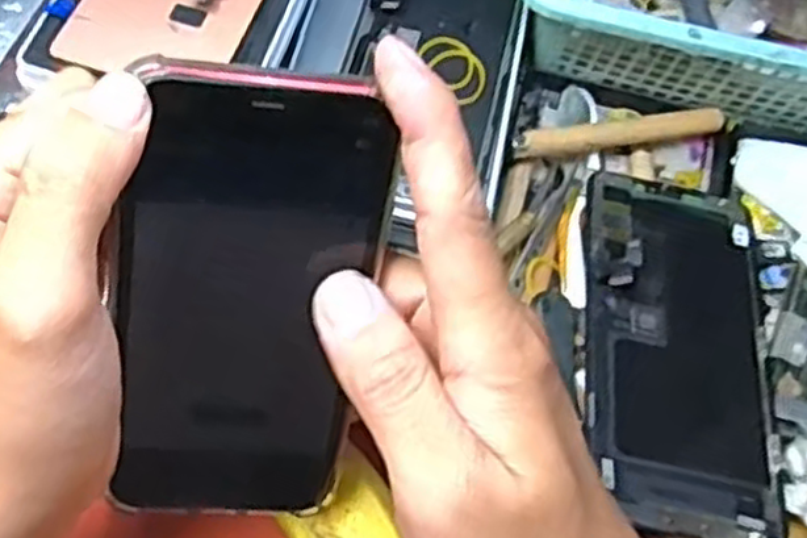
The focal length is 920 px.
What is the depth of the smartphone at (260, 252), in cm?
27.0
